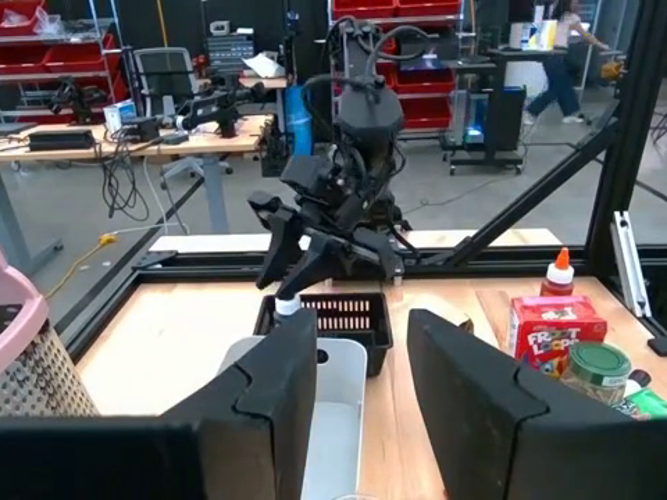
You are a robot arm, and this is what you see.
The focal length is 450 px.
Input: How far away does pixel 441,303 sit from the point where this was shot?
A. 65 cm B. 120 cm C. 35 cm D. 19 cm
Output: A
Input: What is the distance between the camera and pixel 589,57?
A. 907 cm B. 1900 cm C. 433 cm D. 207 cm
Output: C
Input: which is deeper pixel 0,371 or pixel 456,199
A. pixel 456,199 B. pixel 0,371
Output: A
Input: For this image, determine the depth of pixel 610,177.
A. 33 cm B. 124 cm C. 239 cm D. 64 cm
Output: D
Input: How much distance lies between pixel 184,39 and pixel 441,303, point to point?
A. 801 cm B. 438 cm C. 240 cm D. 1463 cm
Output: B
